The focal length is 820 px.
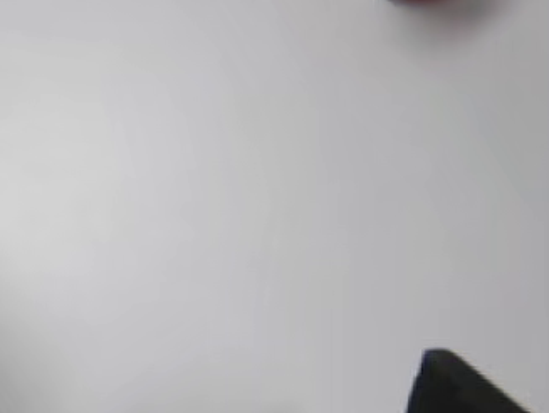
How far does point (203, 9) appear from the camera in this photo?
310 mm

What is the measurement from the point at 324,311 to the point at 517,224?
0.087m

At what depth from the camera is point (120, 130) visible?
29.7cm

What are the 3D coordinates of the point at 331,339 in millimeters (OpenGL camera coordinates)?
(21, -50, -307)

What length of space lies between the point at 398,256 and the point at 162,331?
95 millimetres

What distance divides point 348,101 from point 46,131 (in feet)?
0.377

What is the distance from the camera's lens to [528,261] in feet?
1.094

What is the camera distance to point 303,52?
1.049 feet

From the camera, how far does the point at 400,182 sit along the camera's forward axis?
1.061 feet

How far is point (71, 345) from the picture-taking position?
28.7cm

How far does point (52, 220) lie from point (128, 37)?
0.237 ft

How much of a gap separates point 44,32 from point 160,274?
3.78 inches

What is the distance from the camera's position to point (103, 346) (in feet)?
0.950

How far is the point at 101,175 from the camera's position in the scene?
11.57 inches

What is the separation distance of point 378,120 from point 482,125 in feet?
0.143

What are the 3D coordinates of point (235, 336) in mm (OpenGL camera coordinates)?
(-14, -48, -299)

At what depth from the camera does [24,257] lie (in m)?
0.286

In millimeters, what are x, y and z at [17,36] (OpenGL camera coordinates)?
(-91, 60, -291)
